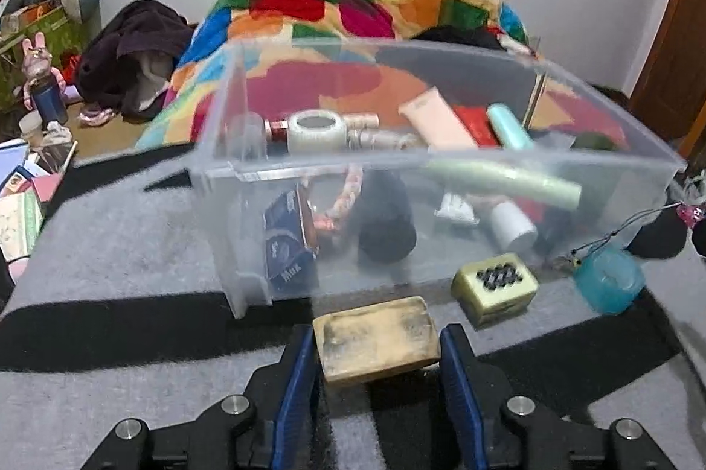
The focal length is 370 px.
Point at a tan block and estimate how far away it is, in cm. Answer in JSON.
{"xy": [377, 338], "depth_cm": 11.7}
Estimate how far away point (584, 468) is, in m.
0.061
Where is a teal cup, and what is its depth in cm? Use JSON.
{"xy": [609, 278], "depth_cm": 16.8}
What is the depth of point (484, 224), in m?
0.154
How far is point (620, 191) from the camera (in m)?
0.165
